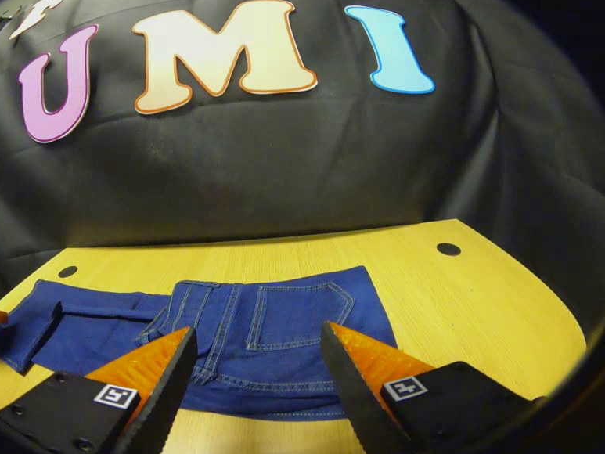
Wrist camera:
Input: Find the depth of the surface at <275, 341>. Use a full sentence.
Output: The surface at <275, 341> has a depth from the camera of 26.8 cm.
Input: Which one is deeper in the image, the surface at <386, 228> or the jeans near <262, 326>? Use a full sentence.
Output: Of the jeans near <262, 326> and the surface at <386, 228>, the more distant from the viewpoint is the surface at <386, 228>.
Input: Figure out the depth difference between the surface at <410, 282> and the closer surface at <276, 310>
Use a full sentence.
Output: Compared with the surface at <276, 310>, the surface at <410, 282> is farther from the lens by 7.5 cm.
Input: Work out how far the jeans near <262, 326> is from the surface at <372, 374>. Use a full sentence.
Output: The Euclidean distance from the jeans near <262, 326> to the surface at <372, 374> measures 22.6 cm.
Input: Tell me how far into the scene the surface at <372, 374> sits, measured from the camera. Use a full sentence.
Output: The distance from the camera to the surface at <372, 374> is 9.1 cm.
Input: depth from camera for the surface at <341, 254>
Use a full sentence.
Output: From the viewpoint of this photo, the surface at <341, 254> is 49.1 cm away.
Input: Looking at this photo, what's the depth of the surface at <381, 265>? Use a full sentence.
Output: The z-distance from the camera to the surface at <381, 265> is 44.7 cm.
